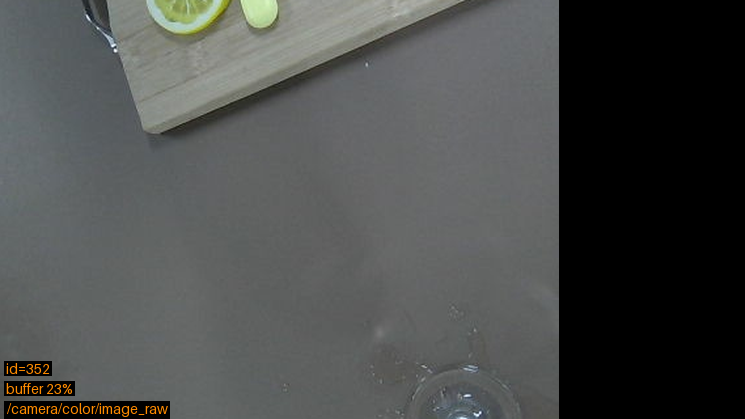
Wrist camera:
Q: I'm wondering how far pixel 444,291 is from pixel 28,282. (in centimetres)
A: 30.8 centimeters
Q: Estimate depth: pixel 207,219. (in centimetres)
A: 42.1 centimeters
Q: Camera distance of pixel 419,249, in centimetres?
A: 37.4 centimeters
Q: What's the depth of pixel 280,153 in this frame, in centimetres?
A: 40.5 centimeters
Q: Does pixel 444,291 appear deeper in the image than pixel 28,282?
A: nope
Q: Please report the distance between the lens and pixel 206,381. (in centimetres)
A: 41.8 centimeters
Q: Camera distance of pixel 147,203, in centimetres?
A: 43.6 centimeters
